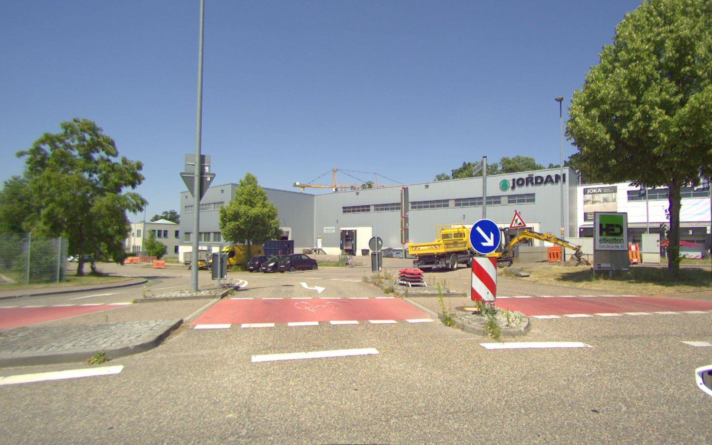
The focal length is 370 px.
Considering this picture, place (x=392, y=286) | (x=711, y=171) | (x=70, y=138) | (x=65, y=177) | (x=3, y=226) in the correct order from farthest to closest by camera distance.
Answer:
(x=3, y=226), (x=70, y=138), (x=65, y=177), (x=711, y=171), (x=392, y=286)

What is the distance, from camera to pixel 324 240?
70.4 meters

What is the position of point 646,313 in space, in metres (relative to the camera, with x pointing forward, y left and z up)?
(7.05, -5.55, -1.64)

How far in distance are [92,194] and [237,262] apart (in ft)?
52.5

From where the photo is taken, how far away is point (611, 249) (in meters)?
14.0

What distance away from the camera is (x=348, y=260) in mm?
35369

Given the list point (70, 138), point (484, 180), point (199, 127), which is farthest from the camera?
point (484, 180)

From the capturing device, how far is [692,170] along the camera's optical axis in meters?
13.8

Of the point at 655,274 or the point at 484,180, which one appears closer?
the point at 655,274

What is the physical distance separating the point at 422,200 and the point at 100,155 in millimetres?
42386

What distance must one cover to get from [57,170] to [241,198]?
17.4 metres

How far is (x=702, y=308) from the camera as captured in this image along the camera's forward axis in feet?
25.6

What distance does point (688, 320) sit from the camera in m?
6.42

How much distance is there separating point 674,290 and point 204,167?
1363cm

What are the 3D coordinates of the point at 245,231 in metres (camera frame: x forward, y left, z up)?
(36.60, 11.33, -0.58)

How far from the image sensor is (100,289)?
37.0 feet

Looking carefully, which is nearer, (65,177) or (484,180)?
(65,177)

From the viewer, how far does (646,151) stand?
12363mm

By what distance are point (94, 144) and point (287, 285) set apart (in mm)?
19193

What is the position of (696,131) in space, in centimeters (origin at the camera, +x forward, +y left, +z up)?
(1045, -968, 257)

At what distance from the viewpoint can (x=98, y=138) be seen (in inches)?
873

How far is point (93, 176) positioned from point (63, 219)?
3550 mm

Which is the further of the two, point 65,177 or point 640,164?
point 65,177
